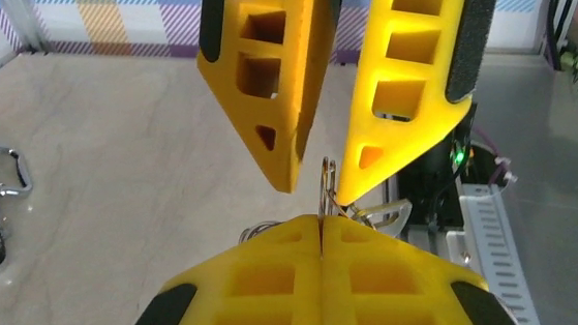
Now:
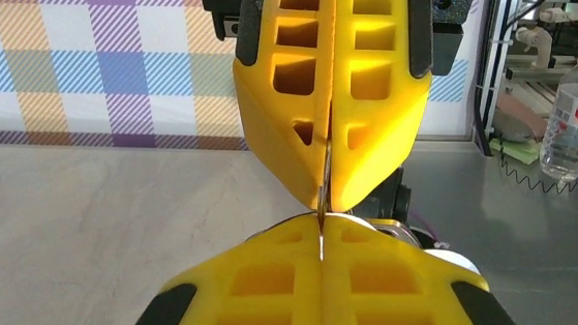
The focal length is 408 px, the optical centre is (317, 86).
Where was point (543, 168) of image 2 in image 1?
out of view
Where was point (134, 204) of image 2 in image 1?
[195, 112]
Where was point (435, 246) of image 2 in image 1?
[495, 164]
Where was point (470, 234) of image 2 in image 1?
[534, 151]
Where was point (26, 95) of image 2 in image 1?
[86, 7]
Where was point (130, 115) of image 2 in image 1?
[185, 26]
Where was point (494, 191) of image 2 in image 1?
[563, 108]
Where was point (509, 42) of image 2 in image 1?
out of view
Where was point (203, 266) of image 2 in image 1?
on the gripper
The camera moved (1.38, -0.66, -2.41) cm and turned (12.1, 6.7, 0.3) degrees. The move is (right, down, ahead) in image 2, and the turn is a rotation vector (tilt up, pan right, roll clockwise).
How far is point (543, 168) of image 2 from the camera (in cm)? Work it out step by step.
Match in image 1: out of view, so can't triangulate
Depth ≈ 70.8 cm
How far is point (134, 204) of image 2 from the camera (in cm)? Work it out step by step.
Match in image 1: (195, 112)
Lens distortion: small
With the camera's turn undone = (195, 112) rotated by (-12.1, -6.7, -0.3) degrees = (135, 205)
Shift in x = 135 - 134 = 1 px, too small to triangulate
Depth ≈ 61.1 cm
